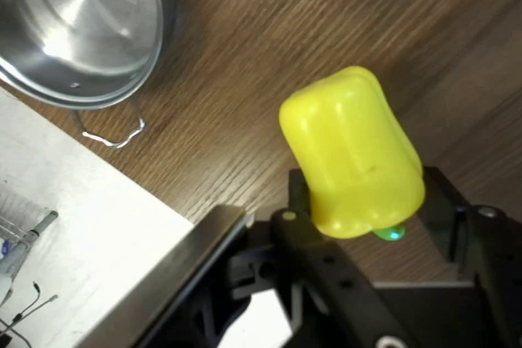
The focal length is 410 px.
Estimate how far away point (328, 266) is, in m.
0.09
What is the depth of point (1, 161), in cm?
119.4
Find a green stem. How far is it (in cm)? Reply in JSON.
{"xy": [391, 233], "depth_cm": 16.4}
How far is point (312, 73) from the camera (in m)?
0.22
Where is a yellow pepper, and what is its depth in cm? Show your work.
Location: (355, 152)
Opposite edges: (303, 176), (410, 141)
Size in the image = √((410 - 303)² + (176 - 141)²) = 113 px
Physical size ≈ 4.6 cm
Distance from the camera = focal length · physical size / size in the image = 410 · 4.6 / 113 = 16.7 cm
